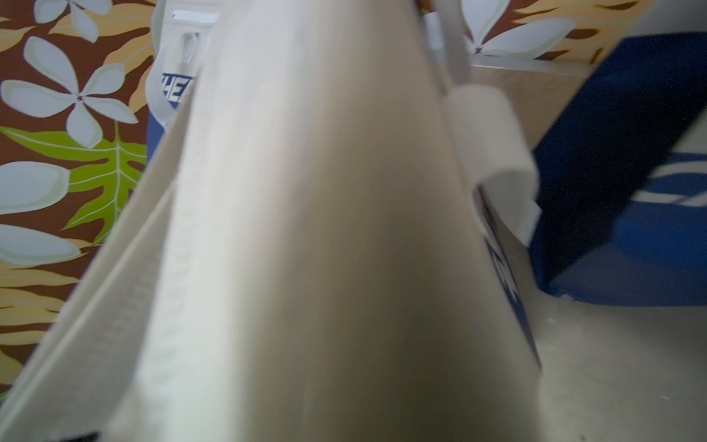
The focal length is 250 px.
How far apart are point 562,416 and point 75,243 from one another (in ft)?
2.45

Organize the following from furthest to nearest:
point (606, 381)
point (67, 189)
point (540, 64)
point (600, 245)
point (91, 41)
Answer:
point (67, 189) → point (91, 41) → point (540, 64) → point (606, 381) → point (600, 245)

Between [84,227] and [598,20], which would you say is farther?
[84,227]

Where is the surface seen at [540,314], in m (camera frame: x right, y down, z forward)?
(0.178, 0.082, 0.233)

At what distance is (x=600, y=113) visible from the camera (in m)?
0.14

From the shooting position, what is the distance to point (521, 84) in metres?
0.33

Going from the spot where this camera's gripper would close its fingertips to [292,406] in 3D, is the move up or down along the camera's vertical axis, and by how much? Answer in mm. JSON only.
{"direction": "up", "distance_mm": 19}

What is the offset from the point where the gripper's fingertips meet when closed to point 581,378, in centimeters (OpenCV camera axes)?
(19.2, 7.3, 11.2)

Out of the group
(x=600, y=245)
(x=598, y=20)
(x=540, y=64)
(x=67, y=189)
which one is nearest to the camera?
(x=600, y=245)

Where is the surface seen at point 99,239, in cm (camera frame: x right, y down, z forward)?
(-49.9, 3.5, 48.9)

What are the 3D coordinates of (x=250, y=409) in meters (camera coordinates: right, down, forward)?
(-0.018, 0.031, 0.044)

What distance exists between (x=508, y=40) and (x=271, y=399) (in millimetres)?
483

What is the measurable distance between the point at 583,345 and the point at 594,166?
0.15 meters

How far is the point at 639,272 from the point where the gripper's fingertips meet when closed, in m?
0.18

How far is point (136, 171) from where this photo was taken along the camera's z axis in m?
0.50

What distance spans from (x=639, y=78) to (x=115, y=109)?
2.162 ft

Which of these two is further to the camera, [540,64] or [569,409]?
[540,64]

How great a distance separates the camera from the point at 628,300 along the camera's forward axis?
18.6cm

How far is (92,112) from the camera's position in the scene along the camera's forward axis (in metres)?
0.42

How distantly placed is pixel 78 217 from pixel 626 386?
77.5cm

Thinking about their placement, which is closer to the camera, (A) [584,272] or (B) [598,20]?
(A) [584,272]

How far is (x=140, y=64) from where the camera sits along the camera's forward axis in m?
0.45

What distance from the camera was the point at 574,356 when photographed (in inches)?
8.43

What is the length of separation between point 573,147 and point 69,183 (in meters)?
0.69

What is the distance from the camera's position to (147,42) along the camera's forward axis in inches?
17.51

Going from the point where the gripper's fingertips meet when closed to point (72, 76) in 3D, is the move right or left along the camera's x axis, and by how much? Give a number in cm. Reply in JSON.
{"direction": "left", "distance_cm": 44.2}

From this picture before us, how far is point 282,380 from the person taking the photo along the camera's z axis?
46 millimetres
